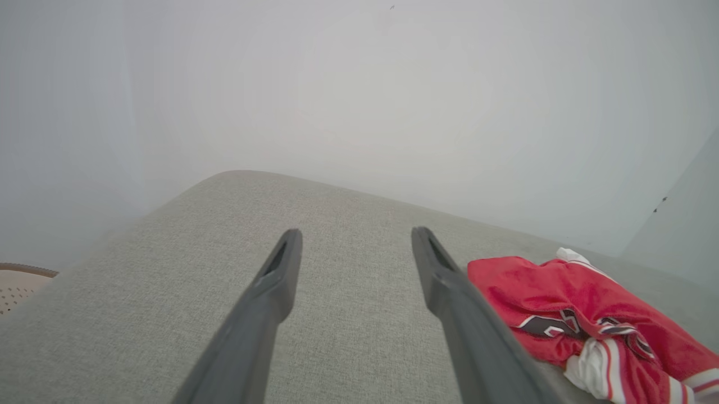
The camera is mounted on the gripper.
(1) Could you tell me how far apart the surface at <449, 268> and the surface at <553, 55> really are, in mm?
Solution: Around 683 mm.
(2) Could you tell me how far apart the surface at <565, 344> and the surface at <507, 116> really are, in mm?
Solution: Around 502 mm.
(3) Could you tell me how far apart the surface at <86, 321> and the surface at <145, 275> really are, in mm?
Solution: Around 57 mm.
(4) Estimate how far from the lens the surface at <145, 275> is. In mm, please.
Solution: The surface at <145, 275> sits about 265 mm away.
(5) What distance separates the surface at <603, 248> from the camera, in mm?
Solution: I'd estimate 740 mm.
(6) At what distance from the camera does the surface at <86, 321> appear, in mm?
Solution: It's roughly 218 mm from the lens.
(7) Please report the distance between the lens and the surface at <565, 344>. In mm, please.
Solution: 247 mm.
